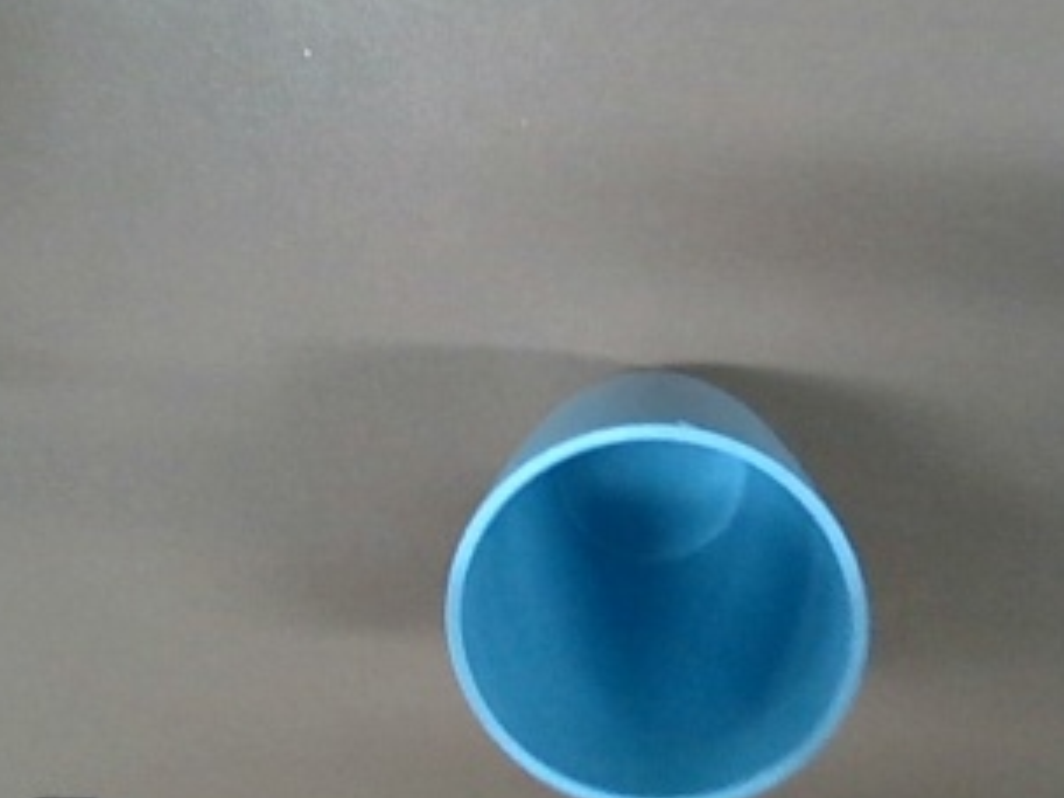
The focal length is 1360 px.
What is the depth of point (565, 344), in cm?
35.2
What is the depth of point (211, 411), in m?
0.359
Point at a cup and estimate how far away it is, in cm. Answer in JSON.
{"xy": [659, 586], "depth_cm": 35.7}
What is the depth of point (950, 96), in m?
0.335
